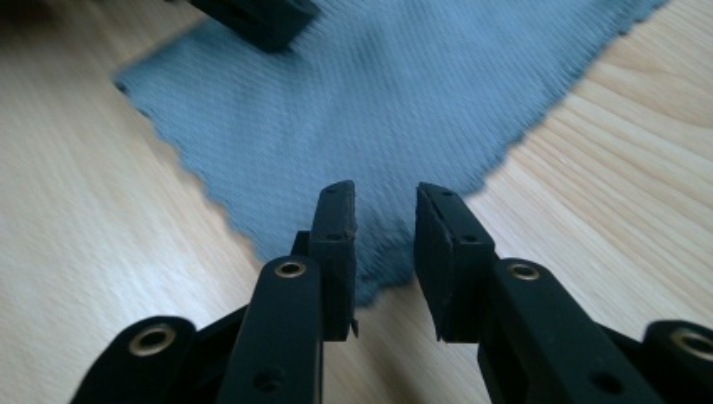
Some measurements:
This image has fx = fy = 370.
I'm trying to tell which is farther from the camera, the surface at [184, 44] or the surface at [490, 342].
The surface at [184, 44]
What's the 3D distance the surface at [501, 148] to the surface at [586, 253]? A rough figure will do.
Approx. 4 cm
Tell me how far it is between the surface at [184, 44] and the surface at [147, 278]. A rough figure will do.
Approx. 10 cm
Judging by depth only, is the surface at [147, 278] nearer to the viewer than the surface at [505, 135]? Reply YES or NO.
YES
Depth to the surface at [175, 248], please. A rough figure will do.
Approx. 11 cm
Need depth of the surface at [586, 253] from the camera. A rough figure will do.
Approx. 11 cm
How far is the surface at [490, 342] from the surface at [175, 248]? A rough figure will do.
Approx. 9 cm
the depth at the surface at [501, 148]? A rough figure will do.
Approx. 13 cm
